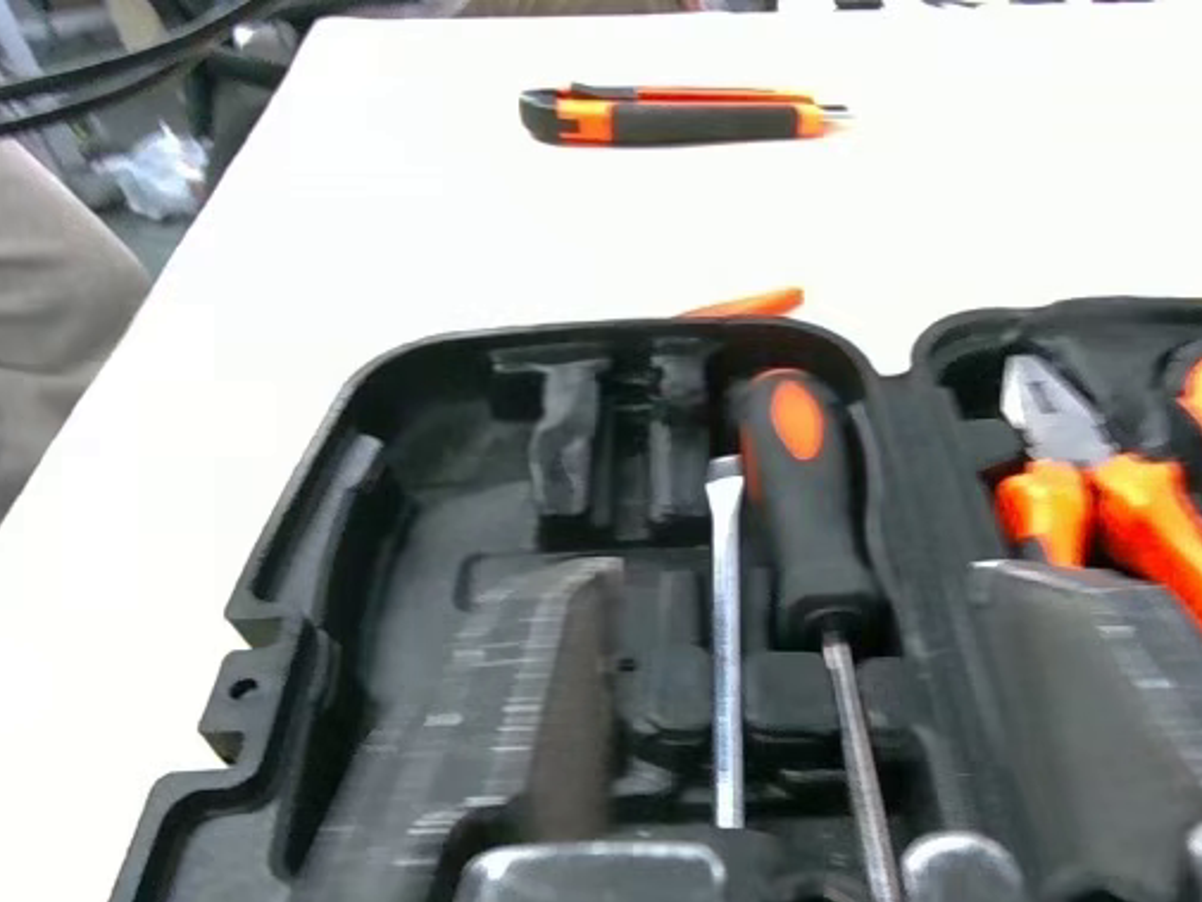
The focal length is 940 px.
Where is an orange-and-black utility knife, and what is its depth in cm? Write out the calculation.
Position in the image: (591, 117)
Endpoints: (522, 113), (833, 121)
Span in the image = sqrt((833 - 522)^2 + (121 - 113)^2) = 311 px
True span: about 14.2 cm
Distance from the camera = focal length * true span / span in the image = 940 * 14.2 / 311 = 42.9 cm
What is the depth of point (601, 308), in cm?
31.8
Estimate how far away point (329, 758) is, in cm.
17.5
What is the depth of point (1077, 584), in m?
0.088
